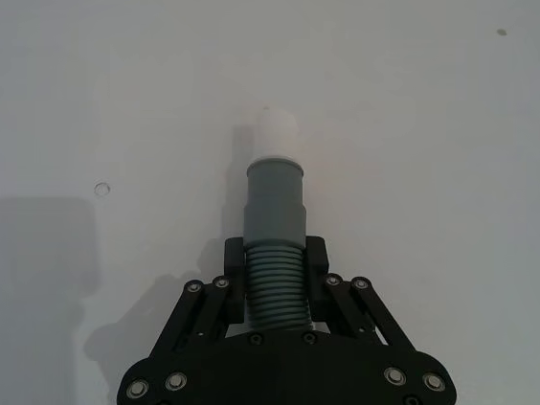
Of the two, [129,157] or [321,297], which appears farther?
[129,157]

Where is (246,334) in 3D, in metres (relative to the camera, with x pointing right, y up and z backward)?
(-0.007, -0.039, -0.110)

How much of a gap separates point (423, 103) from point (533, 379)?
0.140 metres

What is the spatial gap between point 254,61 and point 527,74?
0.544 feet

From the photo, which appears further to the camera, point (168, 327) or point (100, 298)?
point (100, 298)

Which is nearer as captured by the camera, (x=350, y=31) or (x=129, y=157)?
(x=129, y=157)

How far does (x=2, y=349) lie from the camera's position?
14.0cm

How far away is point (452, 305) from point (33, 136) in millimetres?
204

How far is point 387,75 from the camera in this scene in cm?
21.1

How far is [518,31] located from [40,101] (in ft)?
0.926

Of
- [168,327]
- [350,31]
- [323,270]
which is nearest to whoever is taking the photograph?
[168,327]

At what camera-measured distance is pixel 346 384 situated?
96 mm

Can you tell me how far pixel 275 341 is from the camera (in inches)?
4.25

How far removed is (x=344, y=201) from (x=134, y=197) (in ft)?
0.316

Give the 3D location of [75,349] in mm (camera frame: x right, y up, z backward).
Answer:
(-76, -58, -144)

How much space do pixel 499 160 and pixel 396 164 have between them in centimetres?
5.9

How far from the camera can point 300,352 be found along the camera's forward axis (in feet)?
0.344

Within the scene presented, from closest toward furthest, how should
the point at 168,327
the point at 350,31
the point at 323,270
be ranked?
the point at 168,327, the point at 323,270, the point at 350,31

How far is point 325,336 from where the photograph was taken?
0.110 metres

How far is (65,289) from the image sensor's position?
151 mm

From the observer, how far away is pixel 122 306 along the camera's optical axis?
0.152 meters

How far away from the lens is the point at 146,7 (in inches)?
8.05

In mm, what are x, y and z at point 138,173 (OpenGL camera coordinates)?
(-61, 13, -172)
